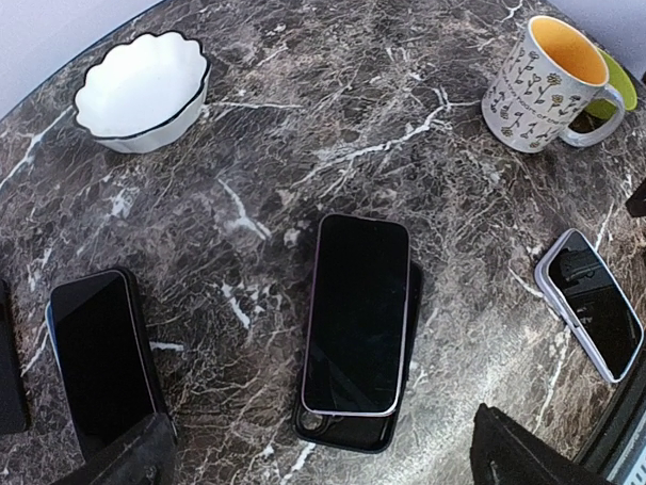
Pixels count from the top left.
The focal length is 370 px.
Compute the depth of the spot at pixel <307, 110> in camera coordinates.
About 33.4 centimeters from the camera.
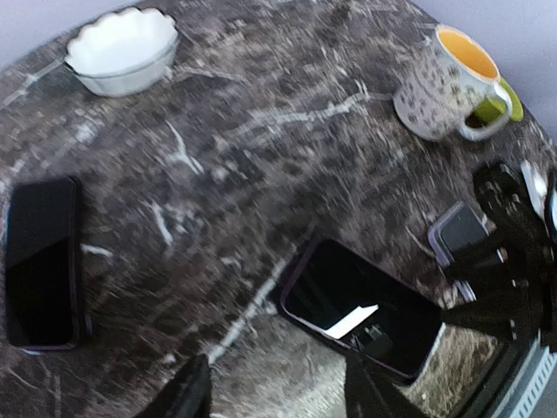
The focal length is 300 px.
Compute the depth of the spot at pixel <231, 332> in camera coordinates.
About 22.3 centimeters from the camera.
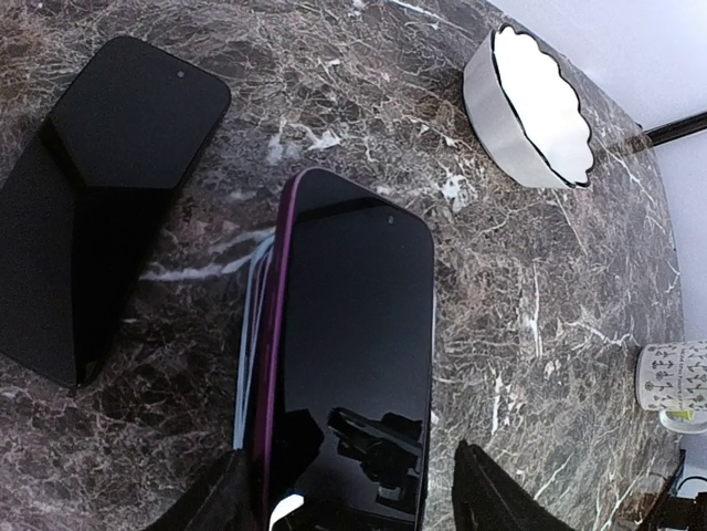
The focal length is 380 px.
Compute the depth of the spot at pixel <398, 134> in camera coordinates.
About 21.6 centimeters from the camera.
